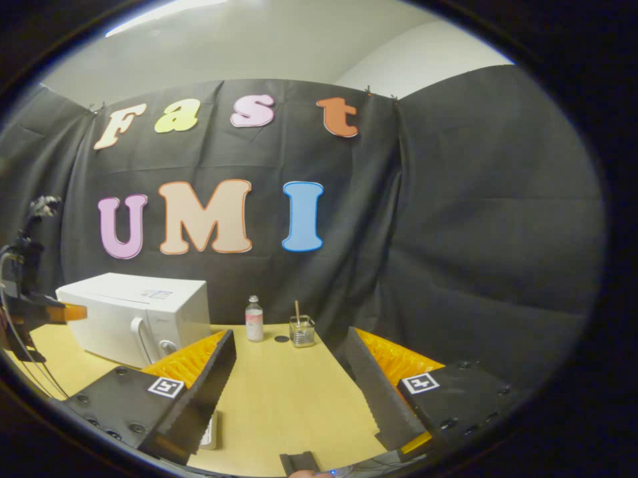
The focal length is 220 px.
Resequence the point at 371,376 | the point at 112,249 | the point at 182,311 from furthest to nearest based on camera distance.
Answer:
1. the point at 112,249
2. the point at 182,311
3. the point at 371,376

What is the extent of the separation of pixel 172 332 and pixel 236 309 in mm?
454

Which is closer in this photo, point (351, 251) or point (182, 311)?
point (182, 311)

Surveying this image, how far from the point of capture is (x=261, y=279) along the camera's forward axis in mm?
821

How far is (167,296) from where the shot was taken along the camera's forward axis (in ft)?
1.415

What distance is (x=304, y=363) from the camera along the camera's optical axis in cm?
56.5

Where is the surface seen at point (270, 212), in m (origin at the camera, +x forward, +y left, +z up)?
(0.826, 0.190, 0.123)

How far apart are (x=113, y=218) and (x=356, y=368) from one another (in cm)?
104.4

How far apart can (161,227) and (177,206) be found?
121mm

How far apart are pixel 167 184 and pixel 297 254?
0.656 metres

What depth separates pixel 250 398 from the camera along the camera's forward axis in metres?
0.365

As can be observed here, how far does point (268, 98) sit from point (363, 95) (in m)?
0.513

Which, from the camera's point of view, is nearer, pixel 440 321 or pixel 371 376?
pixel 371 376

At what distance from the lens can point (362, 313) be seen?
96.5 cm

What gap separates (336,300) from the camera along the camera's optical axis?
91.8cm

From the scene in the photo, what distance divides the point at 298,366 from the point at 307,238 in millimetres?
549

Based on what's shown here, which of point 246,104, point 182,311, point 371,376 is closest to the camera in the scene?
point 371,376

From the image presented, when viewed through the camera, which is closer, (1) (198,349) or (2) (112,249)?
(1) (198,349)

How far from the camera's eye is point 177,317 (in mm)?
364

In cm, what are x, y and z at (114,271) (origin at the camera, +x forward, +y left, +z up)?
(59.6, 88.5, -16.1)

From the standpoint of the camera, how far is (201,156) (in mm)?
750

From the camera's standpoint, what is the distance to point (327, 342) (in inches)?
36.48

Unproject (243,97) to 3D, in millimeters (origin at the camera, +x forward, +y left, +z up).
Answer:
(808, 348, 828)
